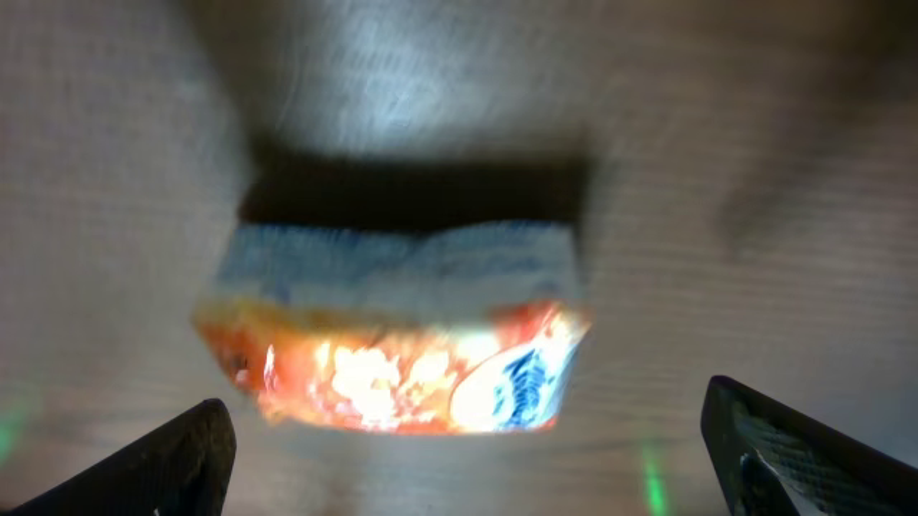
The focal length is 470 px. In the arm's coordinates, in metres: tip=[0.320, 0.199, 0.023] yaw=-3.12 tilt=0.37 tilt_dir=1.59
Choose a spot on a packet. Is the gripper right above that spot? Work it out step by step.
Packet: pixel (396, 334)
Spot straight below the gripper: (453, 417)
Error right in the image ≈ -0.009 m
Error up in the image ≈ 0.025 m
Image right, in the arm's axes = (cos(yaw), sin(yaw)) = (cos(-3.12), sin(-3.12)) = (-1.000, -0.022)
Image up, in the arm's axes = (-sin(yaw), cos(yaw)) = (0.022, -1.000)
Move = error right * image right + error up * image up = -0.009 * (-1.000, -0.022) + 0.025 * (0.022, -1.000) = (0.010, -0.025) m
Target = tip + move = (0.320, 0.199) + (0.010, -0.025) = (0.330, 0.174) m
Distance to move = sqrt(0.010^2 + (-0.025)^2) = 0.027 m
Lined up (within 0.02 m)? 0.027 >= 0.02, so no
